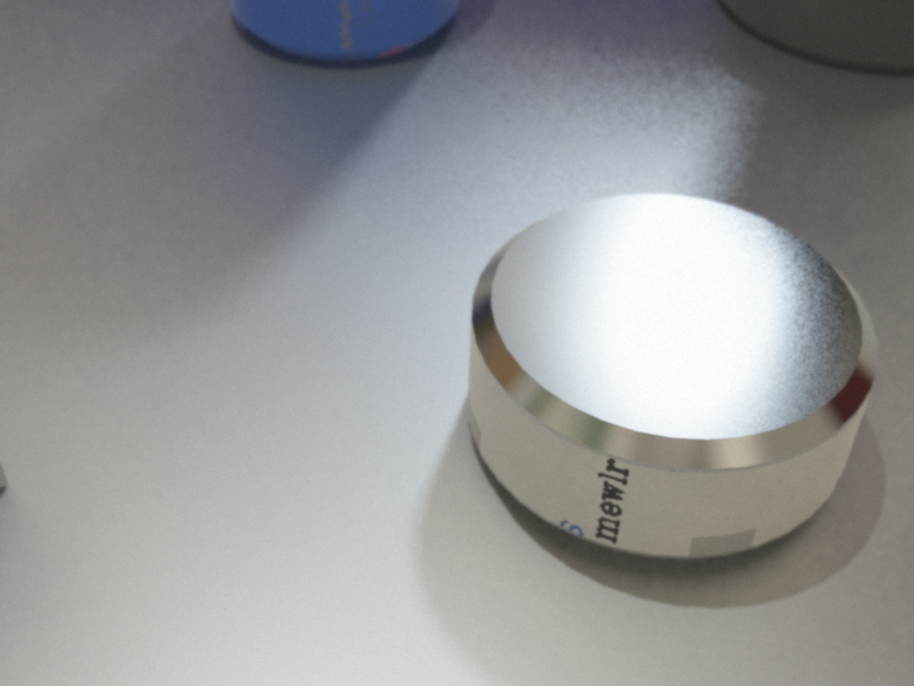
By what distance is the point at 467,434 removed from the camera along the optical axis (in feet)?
0.937

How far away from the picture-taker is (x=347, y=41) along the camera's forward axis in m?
0.392

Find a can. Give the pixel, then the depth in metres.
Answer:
(667, 374), 0.251 metres

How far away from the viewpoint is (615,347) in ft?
0.841

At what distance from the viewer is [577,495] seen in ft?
0.826

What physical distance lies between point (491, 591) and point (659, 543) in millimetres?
35

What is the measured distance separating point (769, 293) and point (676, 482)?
53mm

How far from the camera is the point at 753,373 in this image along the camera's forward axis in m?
0.252

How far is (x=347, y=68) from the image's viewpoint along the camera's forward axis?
400 mm

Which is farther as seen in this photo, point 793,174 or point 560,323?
point 793,174

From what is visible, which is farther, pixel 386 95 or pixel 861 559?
pixel 386 95

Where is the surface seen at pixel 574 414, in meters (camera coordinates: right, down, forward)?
(0.022, 0.014, 0.243)

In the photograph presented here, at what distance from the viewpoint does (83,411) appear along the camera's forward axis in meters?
0.288

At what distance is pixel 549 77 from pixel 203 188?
0.117m

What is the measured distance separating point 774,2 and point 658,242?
16.2 cm

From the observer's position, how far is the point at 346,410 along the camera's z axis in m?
0.290

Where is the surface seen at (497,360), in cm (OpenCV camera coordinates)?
(0.8, 0.3, 25.6)

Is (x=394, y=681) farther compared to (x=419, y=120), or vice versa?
(x=419, y=120)
